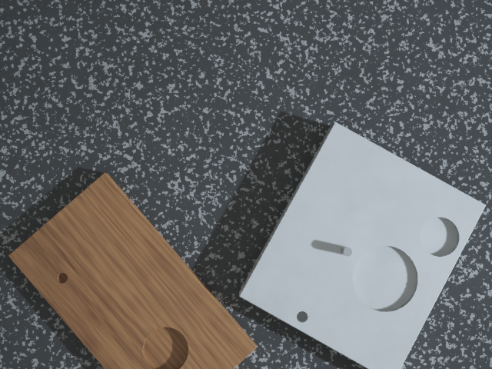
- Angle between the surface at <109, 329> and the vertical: 90°
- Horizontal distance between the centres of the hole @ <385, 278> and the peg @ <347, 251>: 0.04m
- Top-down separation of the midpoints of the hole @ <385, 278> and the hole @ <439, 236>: 0.06m
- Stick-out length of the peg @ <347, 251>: 0.01m
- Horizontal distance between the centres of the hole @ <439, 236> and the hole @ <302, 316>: 0.13m
